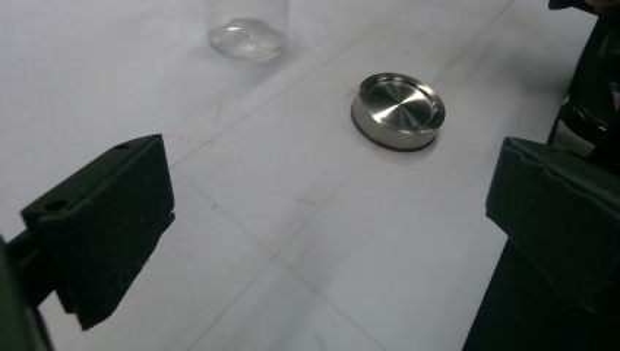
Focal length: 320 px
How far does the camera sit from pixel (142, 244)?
roughly 0.07 meters

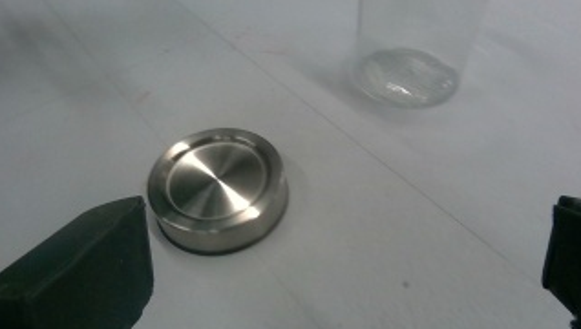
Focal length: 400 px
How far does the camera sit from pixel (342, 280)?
roughly 0.19 meters

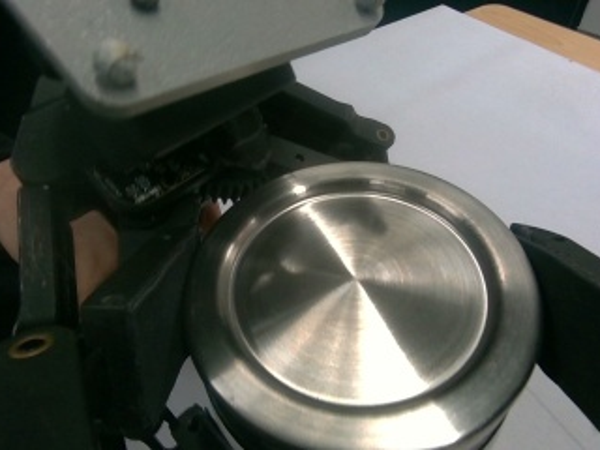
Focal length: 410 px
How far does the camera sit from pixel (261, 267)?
roughly 0.08 meters

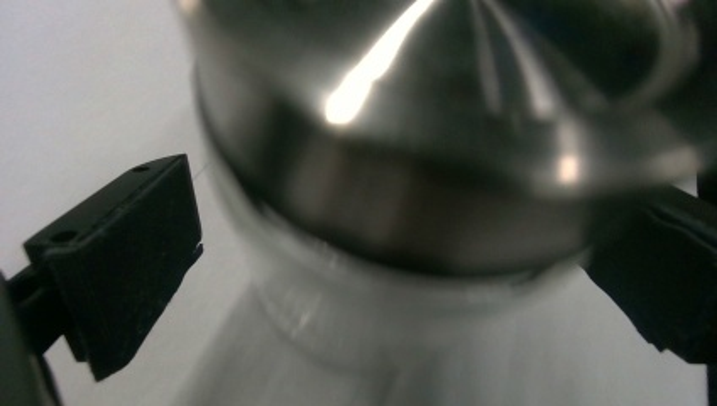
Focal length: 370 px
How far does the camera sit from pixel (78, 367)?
roughly 0.10 meters

